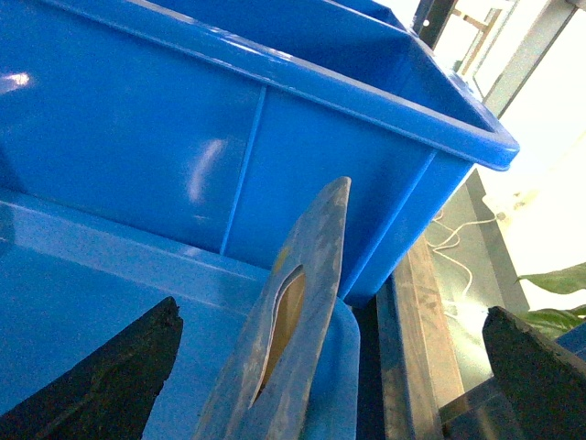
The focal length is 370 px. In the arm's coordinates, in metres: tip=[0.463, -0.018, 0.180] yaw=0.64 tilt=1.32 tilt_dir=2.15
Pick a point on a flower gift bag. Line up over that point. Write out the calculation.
Flower gift bag: at (316, 258)
Spot straight below the gripper: (331, 309)
Gap right in the image ≈ -0.005 m
Gap up in the image ≈ 0.015 m
Image right, in the arm's axes = (cos(yaw), sin(yaw)) = (cos(0.64), sin(0.64)) = (0.802, 0.597)
Image up, in the arm's axes = (-sin(yaw), cos(yaw)) = (-0.597, 0.802)
Move = gap right × image right + gap up × image up = -0.005 × (0.802, 0.597) + 0.015 × (-0.597, 0.802) = (-0.013, 0.009) m
New position = tip + move = (0.463, -0.018) + (-0.013, 0.009) = (0.450, -0.009) m
Distance to move = √((-0.013)² + 0.009²) = 0.016 m
Lined up before moving (within 0.02 m)? 0.016 < 0.02, so yes
